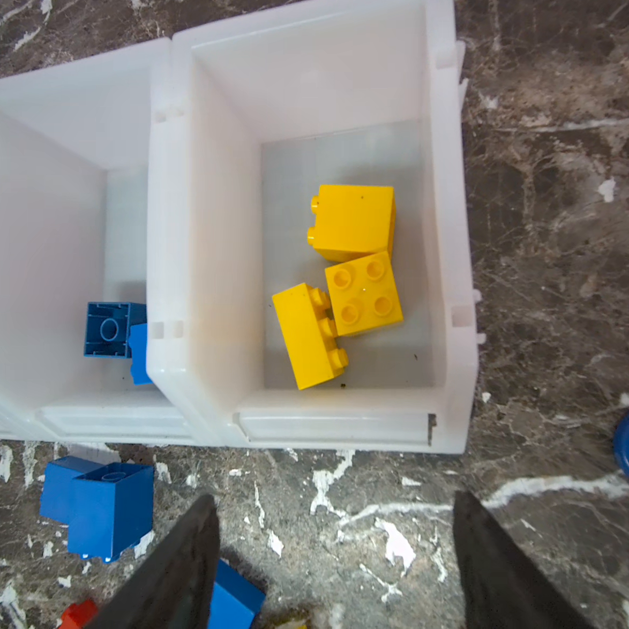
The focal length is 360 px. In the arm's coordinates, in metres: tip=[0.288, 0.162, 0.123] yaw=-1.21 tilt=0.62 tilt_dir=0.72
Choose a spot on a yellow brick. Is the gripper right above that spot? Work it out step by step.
Yellow brick: pixel (301, 304)
Going straight down, the gripper lands at: (370, 442)
Gap right in the picture ≈ -0.035 m
Gap up in the picture ≈ 0.061 m
Picture right, in the arm's axes = (cos(yaw), sin(yaw)) = (cos(-1.21), sin(-1.21)) = (0.353, -0.936)
Picture up, in the arm's axes = (-sin(yaw), cos(yaw)) = (0.936, 0.353)
Move = gap right × picture right + gap up × picture up = -0.035 × (0.353, -0.936) + 0.061 × (0.936, 0.353) = (0.045, 0.054) m
Target = tip + move = (0.288, 0.162) + (0.045, 0.054) = (0.333, 0.216) m
Length of the move = √(0.045² + 0.054²) = 0.070 m
Lined up (within 0.02 m)? 0.070 ≥ 0.02, so no
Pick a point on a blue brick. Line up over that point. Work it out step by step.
Blue brick: pixel (112, 493)
Going straight down, the gripper lands at: (370, 442)
Gap right in the picture ≈ -0.147 m
Gap up in the picture ≈ -0.036 m
Picture right, in the arm's axes = (cos(yaw), sin(yaw)) = (cos(-1.21), sin(-1.21)) = (0.353, -0.936)
Picture up, in the arm's axes = (-sin(yaw), cos(yaw)) = (0.936, 0.353)
Move = gap right × picture right + gap up × picture up = -0.147 × (0.353, -0.936) + (-0.036) × (0.936, 0.353) = (-0.086, 0.125) m
Target = tip + move = (0.288, 0.162) + (-0.086, 0.125) = (0.202, 0.287) m
Length of the move = √((-0.086)² + 0.125²) = 0.152 m
Already lined up (within 0.02 m)? 0.152 ≥ 0.02, so no
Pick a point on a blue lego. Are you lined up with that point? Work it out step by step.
Blue lego: pixel (112, 319)
Going straight down, the gripper lands at: (370, 442)
Gap right in the picture ≈ -0.159 m
Gap up in the picture ≈ 0.057 m
Picture right, in the arm's axes = (cos(yaw), sin(yaw)) = (cos(-1.21), sin(-1.21)) = (0.353, -0.936)
Picture up, in the arm's axes = (-sin(yaw), cos(yaw)) = (0.936, 0.353)
Move = gap right × picture right + gap up × picture up = -0.159 × (0.353, -0.936) + 0.057 × (0.936, 0.353) = (-0.003, 0.169) m
Target = tip + move = (0.288, 0.162) + (-0.003, 0.169) = (0.285, 0.331) m
Length of the move = √((-0.003)² + 0.169²) = 0.169 m
Lined up (within 0.02 m)? 0.169 ≥ 0.02, so no
